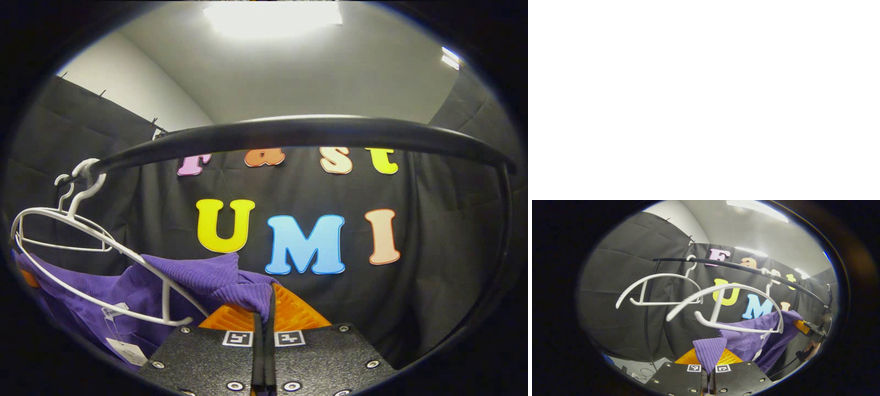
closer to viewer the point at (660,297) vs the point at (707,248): The point at (660,297)
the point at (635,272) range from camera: 23.7 inches
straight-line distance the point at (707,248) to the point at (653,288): 40.8 inches
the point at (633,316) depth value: 25.6 inches
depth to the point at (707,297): 38.5 inches
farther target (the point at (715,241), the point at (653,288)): The point at (715,241)
